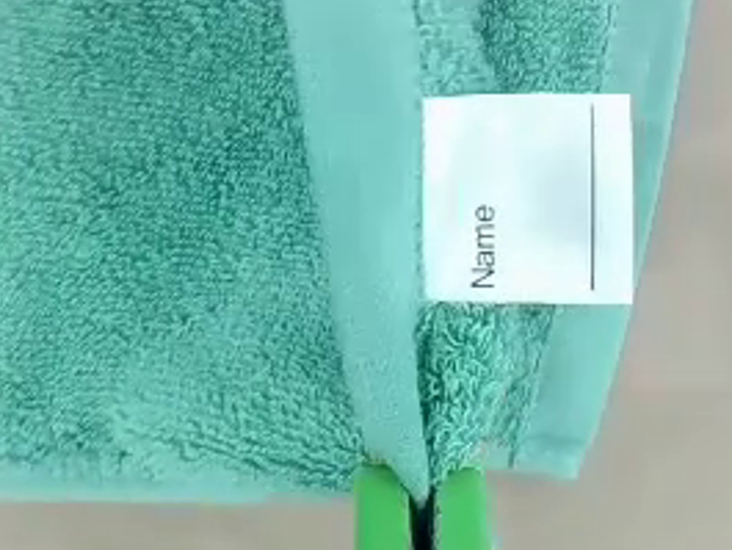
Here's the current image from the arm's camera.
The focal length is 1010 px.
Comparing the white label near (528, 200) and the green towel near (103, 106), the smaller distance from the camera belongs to the white label.
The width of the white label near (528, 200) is 3.0 centimetres.
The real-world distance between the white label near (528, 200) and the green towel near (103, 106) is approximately 8.4 centimetres.
